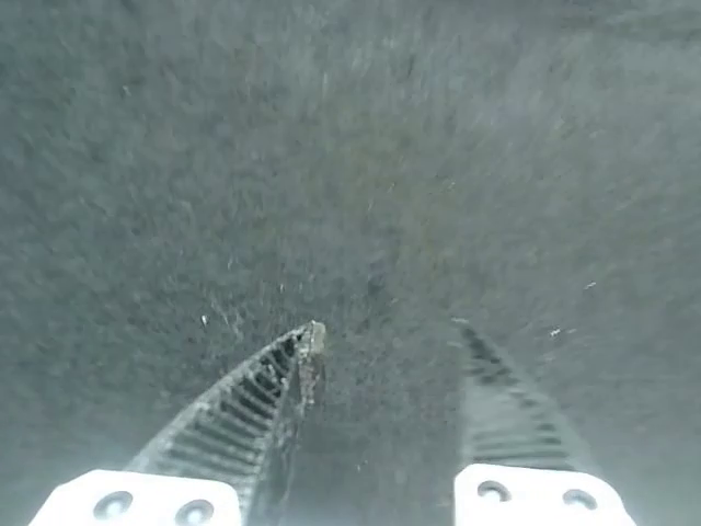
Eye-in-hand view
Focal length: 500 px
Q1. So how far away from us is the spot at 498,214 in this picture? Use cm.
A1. approx. 16.8 centimeters

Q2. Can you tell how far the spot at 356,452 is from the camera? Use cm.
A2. approx. 15.1 centimeters

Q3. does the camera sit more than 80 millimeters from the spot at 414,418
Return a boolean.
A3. true

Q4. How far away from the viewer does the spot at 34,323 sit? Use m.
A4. approx. 0.140 meters

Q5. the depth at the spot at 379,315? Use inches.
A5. approx. 6.2 inches

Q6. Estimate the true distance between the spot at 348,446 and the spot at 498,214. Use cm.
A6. approx. 8.9 centimeters

